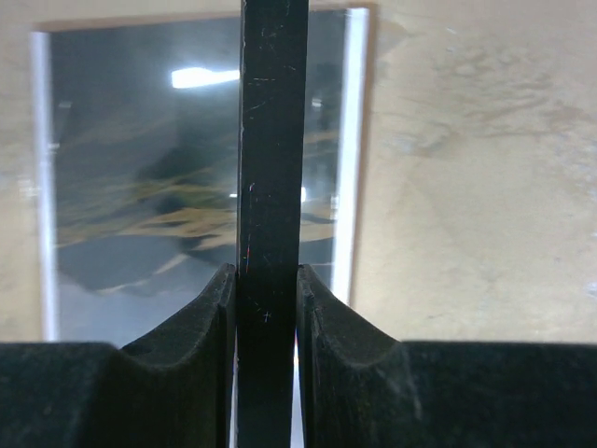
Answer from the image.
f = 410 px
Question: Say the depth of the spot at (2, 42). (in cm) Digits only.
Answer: 36.9

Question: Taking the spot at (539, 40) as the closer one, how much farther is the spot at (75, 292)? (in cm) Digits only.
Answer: 10.2

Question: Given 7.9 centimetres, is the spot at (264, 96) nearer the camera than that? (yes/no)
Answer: no

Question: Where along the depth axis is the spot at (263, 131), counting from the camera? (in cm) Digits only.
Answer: 12.9

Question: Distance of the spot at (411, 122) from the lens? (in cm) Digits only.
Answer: 29.9

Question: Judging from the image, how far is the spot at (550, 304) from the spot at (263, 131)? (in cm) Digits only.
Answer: 26.3

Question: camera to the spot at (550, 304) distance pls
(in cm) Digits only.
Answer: 29.2

